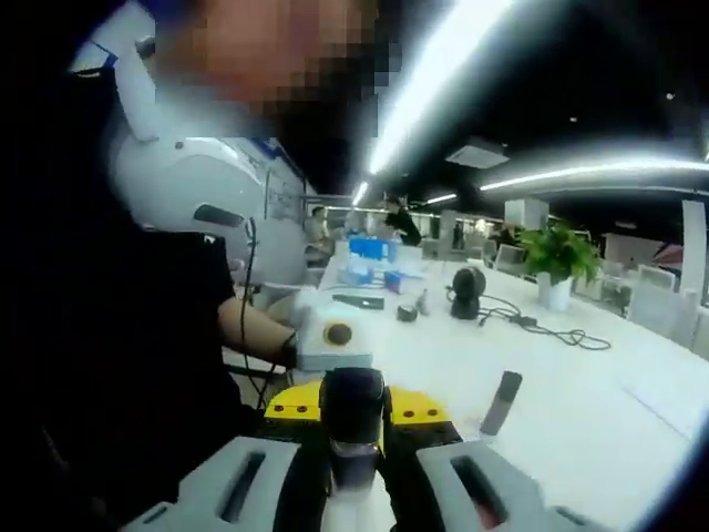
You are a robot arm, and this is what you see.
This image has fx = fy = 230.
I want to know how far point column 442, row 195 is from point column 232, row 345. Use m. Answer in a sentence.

The distance of point column 442, row 195 from point column 232, row 345 is about 5.24 m.

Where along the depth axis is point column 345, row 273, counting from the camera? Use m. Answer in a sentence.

From the lens, point column 345, row 273 is about 0.87 m away.

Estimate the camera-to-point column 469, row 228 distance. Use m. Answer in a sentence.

In camera coordinates, point column 469, row 228 has a depth of 4.61 m.

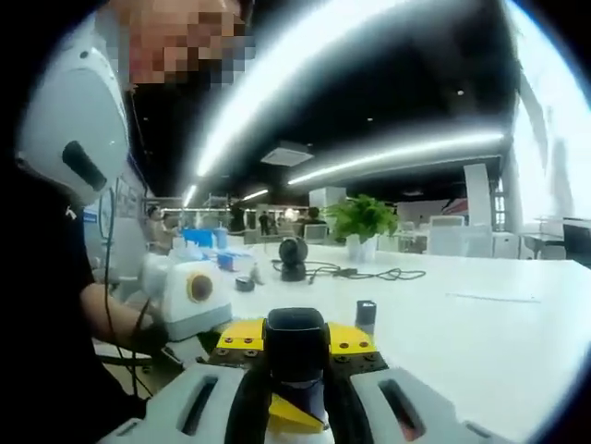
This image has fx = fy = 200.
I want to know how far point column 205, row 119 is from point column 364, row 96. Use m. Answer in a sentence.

The distance of point column 205, row 119 from point column 364, row 96 is about 2.41 m.

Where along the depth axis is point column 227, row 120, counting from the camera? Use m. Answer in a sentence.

From the lens, point column 227, row 120 is about 2.60 m away.

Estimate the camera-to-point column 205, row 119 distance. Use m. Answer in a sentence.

In camera coordinates, point column 205, row 119 has a depth of 2.48 m.

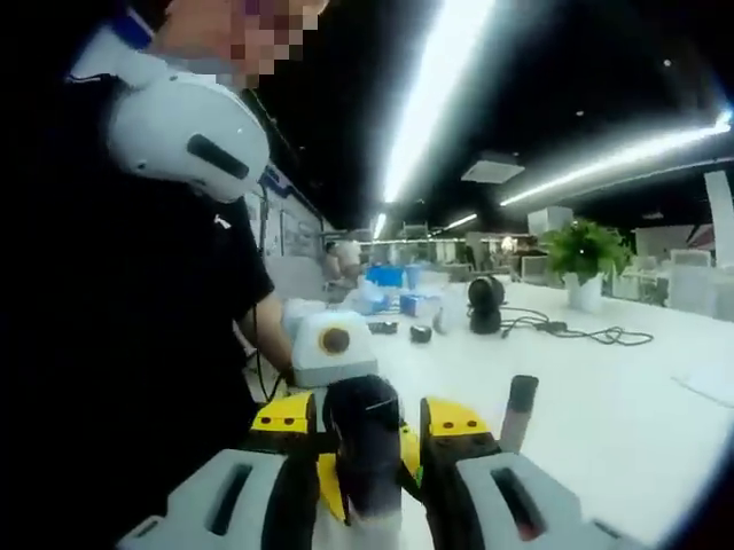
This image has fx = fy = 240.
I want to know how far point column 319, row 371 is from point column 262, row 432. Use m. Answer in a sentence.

The distance of point column 319, row 371 from point column 262, row 432 is about 0.13 m.

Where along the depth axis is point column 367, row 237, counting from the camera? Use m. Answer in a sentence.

From the lens, point column 367, row 237 is about 5.48 m away.

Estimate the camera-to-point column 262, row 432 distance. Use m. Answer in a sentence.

In camera coordinates, point column 262, row 432 has a depth of 0.07 m.

